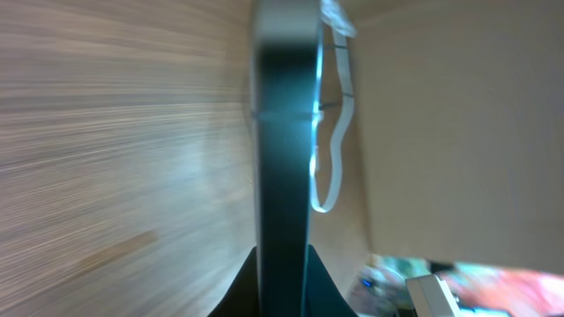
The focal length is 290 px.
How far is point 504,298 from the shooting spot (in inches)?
78.50

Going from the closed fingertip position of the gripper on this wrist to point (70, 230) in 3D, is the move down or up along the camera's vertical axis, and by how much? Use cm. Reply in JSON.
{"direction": "down", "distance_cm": 3.3}

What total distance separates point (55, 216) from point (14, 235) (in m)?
0.030

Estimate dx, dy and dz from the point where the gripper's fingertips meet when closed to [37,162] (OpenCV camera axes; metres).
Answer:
(-0.213, -0.031, 0.151)

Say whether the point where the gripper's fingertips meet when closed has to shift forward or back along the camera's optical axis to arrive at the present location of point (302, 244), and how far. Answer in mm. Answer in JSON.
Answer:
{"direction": "back", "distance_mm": 39}

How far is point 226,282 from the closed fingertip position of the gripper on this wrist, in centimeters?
37.0

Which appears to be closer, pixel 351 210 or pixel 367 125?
pixel 351 210

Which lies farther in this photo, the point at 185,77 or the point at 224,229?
the point at 224,229

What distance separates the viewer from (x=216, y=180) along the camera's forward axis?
0.415m

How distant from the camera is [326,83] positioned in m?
0.729

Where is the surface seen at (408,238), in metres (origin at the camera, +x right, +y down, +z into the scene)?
(0.410, 0.257, 0.928)

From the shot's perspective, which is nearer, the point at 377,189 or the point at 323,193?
the point at 323,193

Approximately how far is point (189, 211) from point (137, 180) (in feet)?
0.266

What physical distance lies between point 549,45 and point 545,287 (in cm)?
198.5

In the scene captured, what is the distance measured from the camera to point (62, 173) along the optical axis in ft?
0.856

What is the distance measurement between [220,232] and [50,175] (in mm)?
222

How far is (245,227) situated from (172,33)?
0.300m

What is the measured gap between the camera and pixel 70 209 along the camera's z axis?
10.43 inches

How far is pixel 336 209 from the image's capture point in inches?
29.56

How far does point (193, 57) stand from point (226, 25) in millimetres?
95

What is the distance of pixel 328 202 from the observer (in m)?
0.710

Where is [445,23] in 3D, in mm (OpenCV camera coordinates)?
(431, -361, 749)

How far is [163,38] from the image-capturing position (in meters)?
0.353

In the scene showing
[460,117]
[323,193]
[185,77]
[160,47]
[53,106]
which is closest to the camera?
[53,106]

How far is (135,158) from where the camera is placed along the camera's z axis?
31.8 centimetres

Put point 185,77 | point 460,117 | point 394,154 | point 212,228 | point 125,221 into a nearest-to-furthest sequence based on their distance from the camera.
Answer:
point 125,221 → point 185,77 → point 212,228 → point 460,117 → point 394,154

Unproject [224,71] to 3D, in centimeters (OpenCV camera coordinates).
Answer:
(-8.9, -13.4, 43.6)
